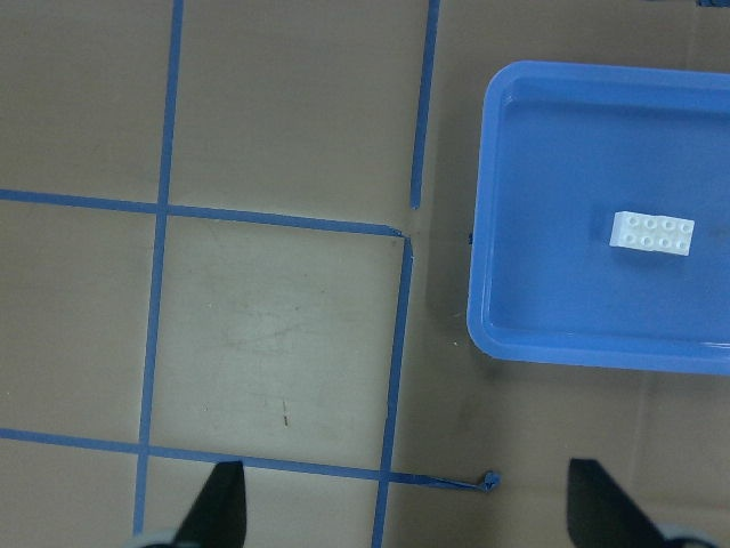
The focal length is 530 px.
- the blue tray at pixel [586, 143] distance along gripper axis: 34.8 cm
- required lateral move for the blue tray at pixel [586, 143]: right
